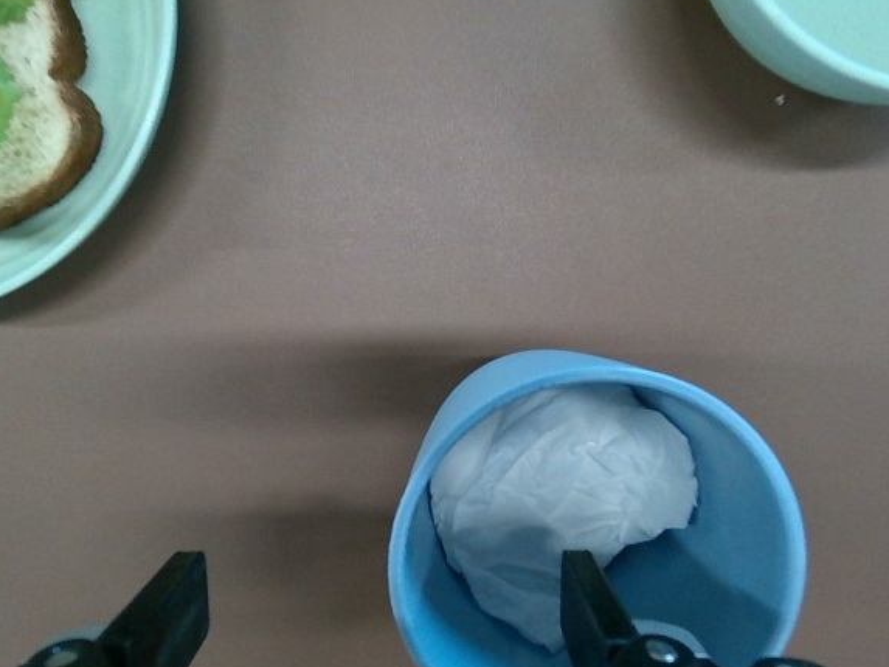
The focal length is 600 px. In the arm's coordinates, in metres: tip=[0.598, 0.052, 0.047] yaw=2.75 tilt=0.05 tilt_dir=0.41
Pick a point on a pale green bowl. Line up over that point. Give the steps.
Pale green bowl: pixel (827, 20)
Where the gripper would land: (400, 489)
Error right in the image ≈ 0.139 m
Error up in the image ≈ 0.155 m
Image right, in the arm's axes = (cos(yaw), sin(yaw)) = (cos(2.75), sin(2.75)) = (-0.924, 0.382)
Image up, in the arm's axes = (-sin(yaw), cos(yaw)) = (-0.382, -0.924)
Move = error right × image right + error up × image up = 0.139 × (-0.924, 0.382) + 0.155 × (-0.382, -0.924) = (-0.188, -0.090) m
Target = tip + move = (0.598, 0.052) + (-0.188, -0.090) = (0.410, -0.038) m
Length of the move = √((-0.188)² + (-0.090)²) = 0.208 m
Lined up already (within 0.02 m)? 0.208 ≥ 0.02, so no
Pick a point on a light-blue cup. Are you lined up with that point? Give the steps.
Light-blue cup: pixel (723, 577)
Where the gripper would land: (400, 489)
Error right in the image ≈ 0.080 m
Error up in the image ≈ 0.009 m, ignoring height (the point only appears below the landing spot because of the viewpoint)
Image right, in the arm's axes = (cos(yaw), sin(yaw)) = (cos(2.75), sin(2.75)) = (-0.924, 0.382)
Image up, in the arm's axes = (-sin(yaw), cos(yaw)) = (-0.382, -0.924)
Move = error right × image right + error up × image up = 0.080 × (-0.924, 0.382) + 0.009 × (-0.382, -0.924) = (-0.077, 0.022) m
Target = tip + move = (0.598, 0.052) + (-0.077, 0.022) = (0.521, 0.074) m
Length of the move = √((-0.077)² + 0.022²) = 0.080 m
Lined up (within 0.02 m)? 0.080 ≥ 0.02, so no
